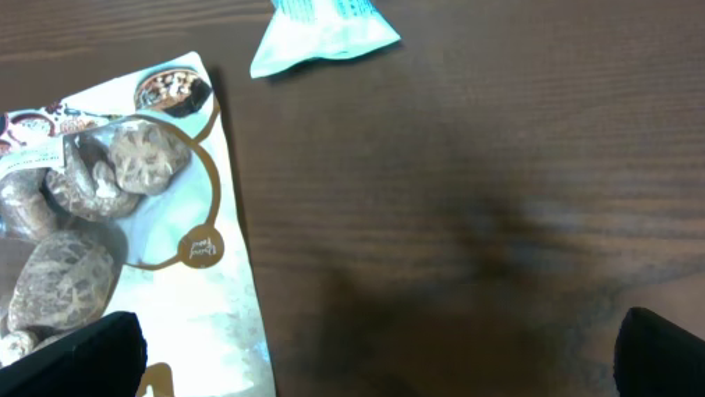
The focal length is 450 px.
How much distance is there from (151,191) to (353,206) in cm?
10.9

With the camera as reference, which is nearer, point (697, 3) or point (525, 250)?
point (525, 250)

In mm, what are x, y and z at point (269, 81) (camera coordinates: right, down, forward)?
(-52, -74, 282)

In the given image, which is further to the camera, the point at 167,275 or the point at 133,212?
the point at 133,212

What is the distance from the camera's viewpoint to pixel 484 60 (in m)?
0.253

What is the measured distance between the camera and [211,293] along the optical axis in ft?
0.727

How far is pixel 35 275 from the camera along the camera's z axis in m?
0.202

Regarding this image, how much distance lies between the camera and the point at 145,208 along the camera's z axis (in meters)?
0.248

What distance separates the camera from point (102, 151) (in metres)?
0.247

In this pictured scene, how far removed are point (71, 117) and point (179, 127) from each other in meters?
0.062

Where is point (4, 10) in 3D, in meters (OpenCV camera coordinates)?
(-0.307, -0.166, 0.392)

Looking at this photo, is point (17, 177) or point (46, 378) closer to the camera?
point (46, 378)

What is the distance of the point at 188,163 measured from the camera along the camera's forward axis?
0.252 meters

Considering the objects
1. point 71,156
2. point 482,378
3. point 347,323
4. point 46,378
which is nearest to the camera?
point 46,378

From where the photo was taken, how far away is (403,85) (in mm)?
258

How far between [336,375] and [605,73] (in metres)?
0.202

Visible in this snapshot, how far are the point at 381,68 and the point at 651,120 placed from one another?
0.472 feet

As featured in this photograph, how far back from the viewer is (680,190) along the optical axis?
19.9 centimetres

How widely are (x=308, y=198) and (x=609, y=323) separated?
0.571 ft

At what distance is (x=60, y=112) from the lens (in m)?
0.256

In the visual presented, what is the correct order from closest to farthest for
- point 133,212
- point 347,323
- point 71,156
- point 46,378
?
1. point 46,378
2. point 347,323
3. point 71,156
4. point 133,212

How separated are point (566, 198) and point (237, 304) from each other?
16.2 centimetres

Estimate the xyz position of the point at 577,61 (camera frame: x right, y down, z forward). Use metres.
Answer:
(0.122, -0.074, 0.239)
